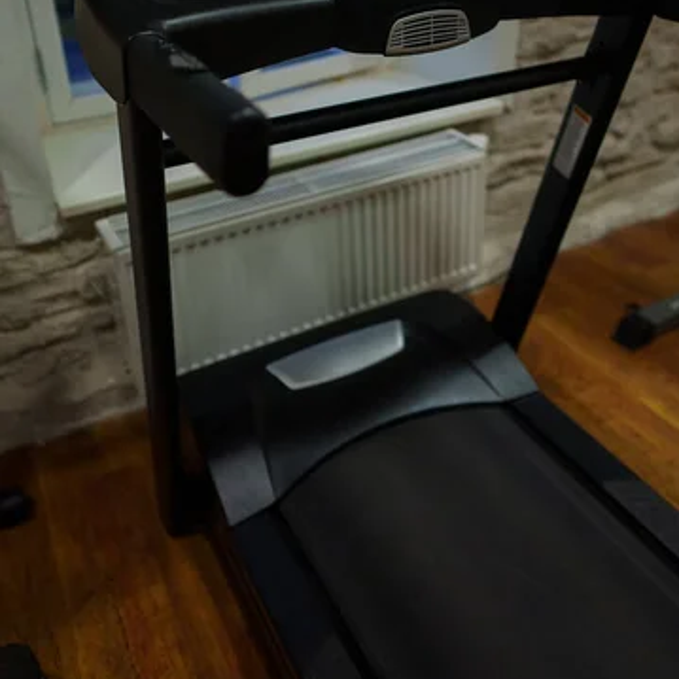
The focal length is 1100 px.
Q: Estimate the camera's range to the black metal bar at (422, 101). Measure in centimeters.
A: Maybe 155.6 cm.
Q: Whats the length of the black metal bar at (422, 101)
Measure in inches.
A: I'd put the black metal bar at (422, 101) at 25.0 in.
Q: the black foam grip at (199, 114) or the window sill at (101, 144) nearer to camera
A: Should be the black foam grip.
